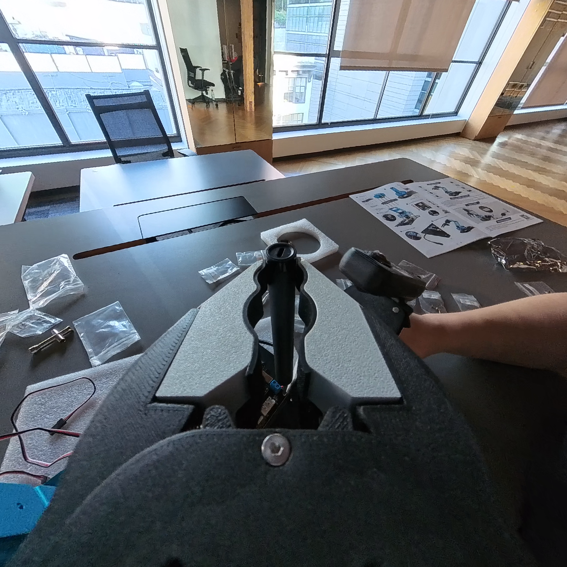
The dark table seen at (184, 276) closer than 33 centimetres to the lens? No
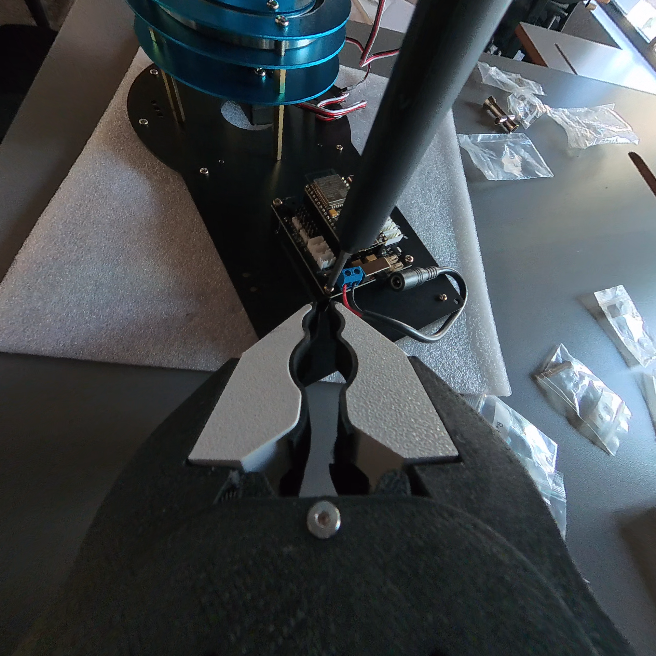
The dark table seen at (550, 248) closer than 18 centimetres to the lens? No
